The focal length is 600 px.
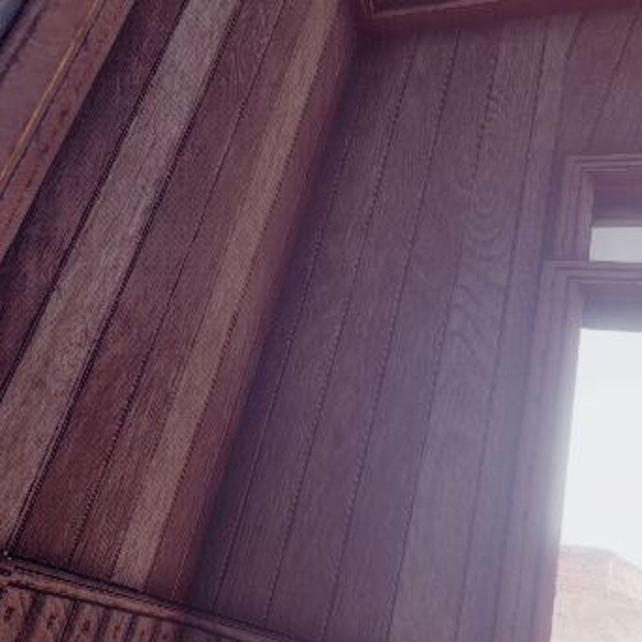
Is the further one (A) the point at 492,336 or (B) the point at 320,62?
(B) the point at 320,62

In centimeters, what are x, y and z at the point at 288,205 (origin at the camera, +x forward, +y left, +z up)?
(264, 15, 48)

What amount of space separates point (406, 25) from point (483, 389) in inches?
79.8

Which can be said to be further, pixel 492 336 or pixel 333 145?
pixel 333 145

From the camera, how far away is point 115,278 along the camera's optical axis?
1.58 m

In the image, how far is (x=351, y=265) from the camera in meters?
2.59

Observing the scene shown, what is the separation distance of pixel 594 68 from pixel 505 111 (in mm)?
390

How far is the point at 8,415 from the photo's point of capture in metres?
1.25

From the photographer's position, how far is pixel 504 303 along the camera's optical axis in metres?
2.32

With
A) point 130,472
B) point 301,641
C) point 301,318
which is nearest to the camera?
point 130,472

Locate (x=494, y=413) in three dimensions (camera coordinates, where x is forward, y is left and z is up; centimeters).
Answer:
(209, -59, -33)

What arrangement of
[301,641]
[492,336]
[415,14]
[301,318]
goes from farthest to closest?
[415,14] → [301,318] → [492,336] → [301,641]

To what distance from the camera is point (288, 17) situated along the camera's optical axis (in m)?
2.52

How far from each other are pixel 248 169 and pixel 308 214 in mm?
578

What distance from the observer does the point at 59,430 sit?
4.58 ft

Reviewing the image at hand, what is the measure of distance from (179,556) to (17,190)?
132 centimetres

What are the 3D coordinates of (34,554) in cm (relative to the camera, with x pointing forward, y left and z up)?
(133, 69, -56)

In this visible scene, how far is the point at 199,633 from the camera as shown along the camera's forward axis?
188 centimetres

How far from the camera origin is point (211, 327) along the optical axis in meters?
2.07

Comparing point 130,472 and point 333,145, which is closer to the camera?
point 130,472

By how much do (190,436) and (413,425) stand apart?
787 mm

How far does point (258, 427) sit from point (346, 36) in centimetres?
205

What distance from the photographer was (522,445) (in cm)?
193
